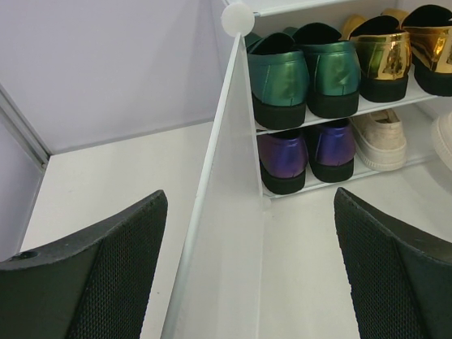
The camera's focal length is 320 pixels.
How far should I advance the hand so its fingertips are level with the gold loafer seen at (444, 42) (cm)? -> 33.0 cm
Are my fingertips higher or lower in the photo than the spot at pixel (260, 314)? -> higher
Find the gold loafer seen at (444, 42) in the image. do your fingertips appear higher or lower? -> lower
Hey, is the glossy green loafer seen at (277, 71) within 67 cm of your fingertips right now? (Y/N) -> Y
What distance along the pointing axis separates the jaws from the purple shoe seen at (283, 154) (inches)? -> 9.6 in
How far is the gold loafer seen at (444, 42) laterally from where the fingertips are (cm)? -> 27.8 cm to the right
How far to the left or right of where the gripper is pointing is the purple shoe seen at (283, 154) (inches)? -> 2.1 in to the right
